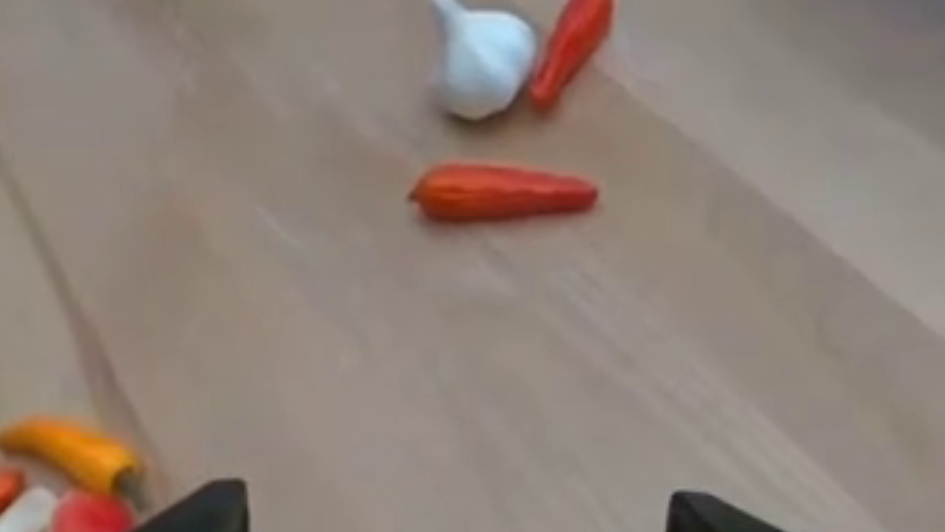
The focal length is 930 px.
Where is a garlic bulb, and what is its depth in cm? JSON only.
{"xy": [485, 64], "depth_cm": 28.9}
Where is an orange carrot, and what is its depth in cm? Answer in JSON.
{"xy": [587, 15], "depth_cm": 30.6}
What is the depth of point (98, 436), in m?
0.27
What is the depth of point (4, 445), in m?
0.28
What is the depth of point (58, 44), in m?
0.39
